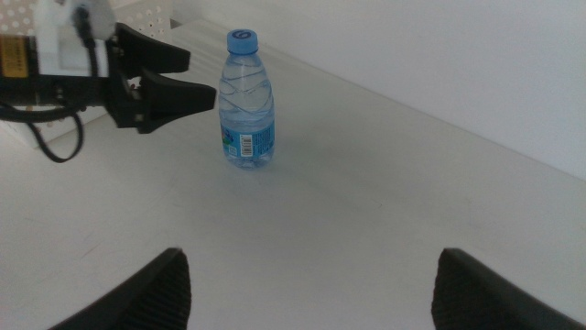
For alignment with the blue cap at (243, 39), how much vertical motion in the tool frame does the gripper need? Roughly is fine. Up: 4 cm.
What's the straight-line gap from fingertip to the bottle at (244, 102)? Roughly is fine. 36 cm.
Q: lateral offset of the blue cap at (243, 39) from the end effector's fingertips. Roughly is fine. Left: 6 cm.
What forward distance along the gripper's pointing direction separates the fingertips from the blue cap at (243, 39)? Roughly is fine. 33 cm.
